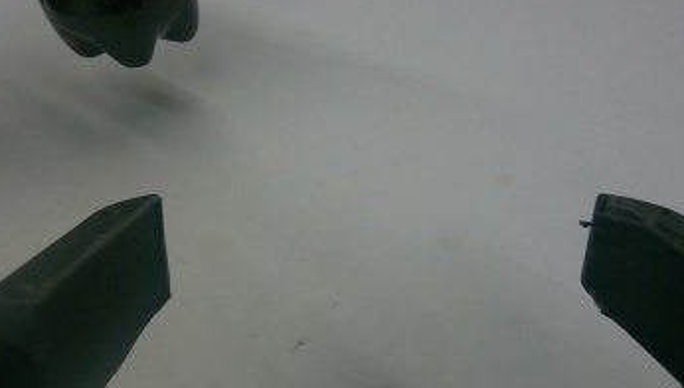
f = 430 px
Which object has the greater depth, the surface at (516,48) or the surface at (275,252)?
The surface at (516,48)
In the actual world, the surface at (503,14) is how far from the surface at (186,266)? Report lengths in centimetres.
26.1 centimeters
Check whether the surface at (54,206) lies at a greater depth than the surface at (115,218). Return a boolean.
True
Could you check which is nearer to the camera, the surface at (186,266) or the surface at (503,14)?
The surface at (186,266)
